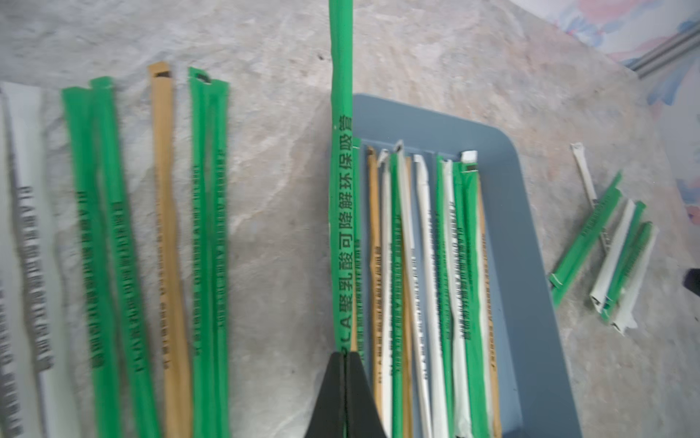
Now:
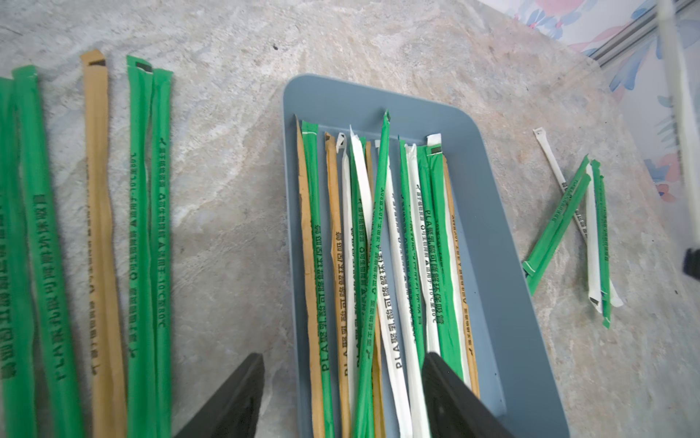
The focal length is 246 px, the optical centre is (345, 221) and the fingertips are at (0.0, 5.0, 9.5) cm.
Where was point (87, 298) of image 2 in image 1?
[158, 299]
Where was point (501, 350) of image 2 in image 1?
[522, 368]
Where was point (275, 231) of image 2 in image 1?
[318, 242]
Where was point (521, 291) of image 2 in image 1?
[546, 308]
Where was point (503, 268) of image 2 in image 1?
[530, 286]
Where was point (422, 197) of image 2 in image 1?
[455, 214]
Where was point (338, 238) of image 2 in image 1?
[377, 252]
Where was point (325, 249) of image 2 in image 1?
[364, 262]
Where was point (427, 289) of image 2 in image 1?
[456, 306]
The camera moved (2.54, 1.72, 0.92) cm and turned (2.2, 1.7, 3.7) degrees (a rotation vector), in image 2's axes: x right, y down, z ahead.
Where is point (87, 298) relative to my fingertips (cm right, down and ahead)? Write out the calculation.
Same point in image 1: (158, 299)
Lens distortion: small
Without the rotation = (158, 299) rotated by (-2.2, -1.7, -3.7) degrees = (149, 324)
Disparity in x = 149 − 87 = 62 px
Pixels from centre = 149 − 345 = -196 px
Depth = (focal length × move right − pixels from centre × move ahead) / disparity = (246 × 2.54 − (-196) × 0.92) / 62 = (624.84 − (-180.32)) / 62 = 805.16 / 62 = 13.0 cm
Right of the camera ≈ -13.7 cm
Down from the camera ≈ 3.8 cm
From the fingertips = (right, down, depth) − fingertips = (-13.7, 3.8, 13.0) − (0.0, 5.0, 9.5) = (-13.7, -1.2, 3.5) cm
Is that point where the fingertips would close? no
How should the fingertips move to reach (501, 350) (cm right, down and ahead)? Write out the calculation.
Same point in image 1: (522, 368)
Lens distortion: small
Without the rotation = (522, 368) rotated by (-2.2, -1.7, -3.7) degrees = (524, 366)
Disparity in x = 524 − 501 = 23 px
Pixels from centre = 524 − 345 = 179 px
Depth = (focal length × move right − pixels from centre × move ahead) / disparity = (246 × 2.54 − 179 × 0.92) / 23 = (624.84 − 164.68) / 23 = 460.16 / 23 = 20.0 cm
Right of the camera ≈ 12.7 cm
Down from the camera ≈ 9.8 cm
From the fingertips = (right, down, depth) − fingertips = (12.7, 9.8, 20.0) − (0.0, 5.0, 9.5) = (12.7, 4.8, 10.5) cm
Is that point where the fingertips would close? no
